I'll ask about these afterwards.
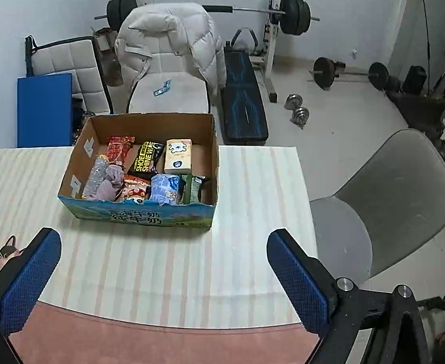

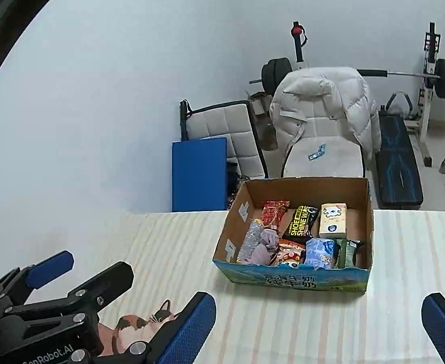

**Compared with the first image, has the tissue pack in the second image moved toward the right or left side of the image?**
Right

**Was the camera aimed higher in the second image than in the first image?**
Yes

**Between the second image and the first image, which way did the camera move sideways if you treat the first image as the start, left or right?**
Left

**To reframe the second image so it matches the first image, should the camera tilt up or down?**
Down

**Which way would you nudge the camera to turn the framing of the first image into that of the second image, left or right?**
Left

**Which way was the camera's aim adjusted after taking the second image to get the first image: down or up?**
Down

